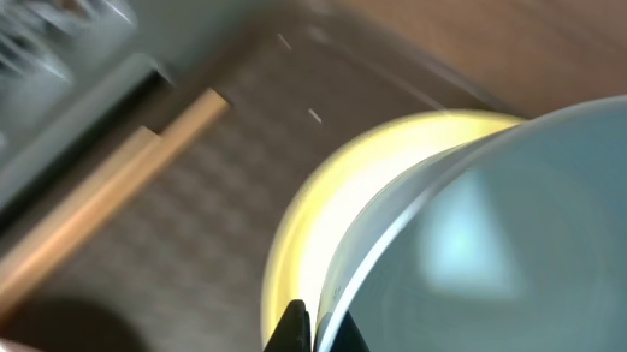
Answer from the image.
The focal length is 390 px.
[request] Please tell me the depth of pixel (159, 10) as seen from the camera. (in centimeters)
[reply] 19.5 centimeters
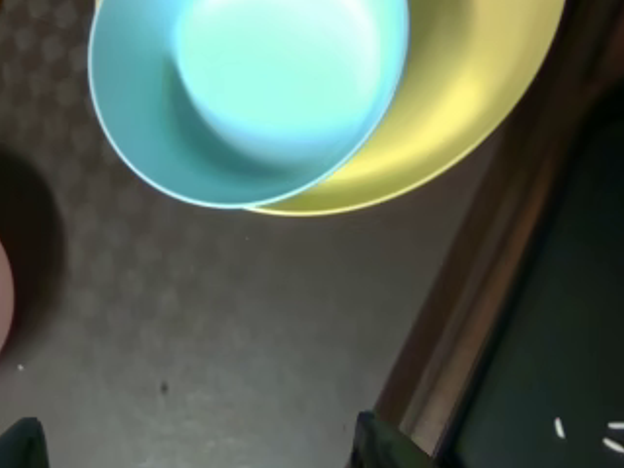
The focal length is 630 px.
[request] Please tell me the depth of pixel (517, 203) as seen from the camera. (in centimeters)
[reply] 25.7 centimeters
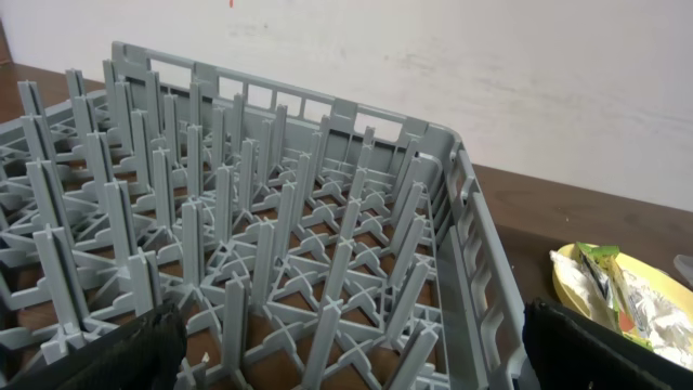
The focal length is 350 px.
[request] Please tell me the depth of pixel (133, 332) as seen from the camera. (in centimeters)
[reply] 7.7 centimeters
